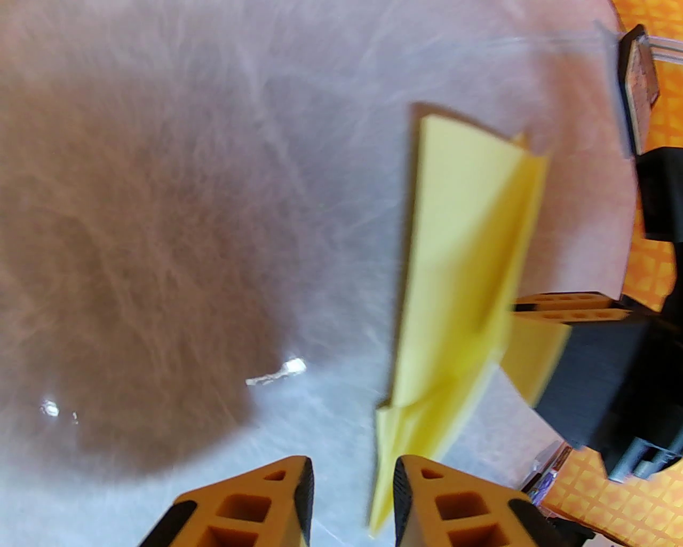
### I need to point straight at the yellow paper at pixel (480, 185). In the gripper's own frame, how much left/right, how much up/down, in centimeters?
right 6.3 centimeters, up 5.8 centimeters

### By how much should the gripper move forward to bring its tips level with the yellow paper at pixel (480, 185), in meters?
about 0.072 meters

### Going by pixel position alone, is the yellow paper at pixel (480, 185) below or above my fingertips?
above

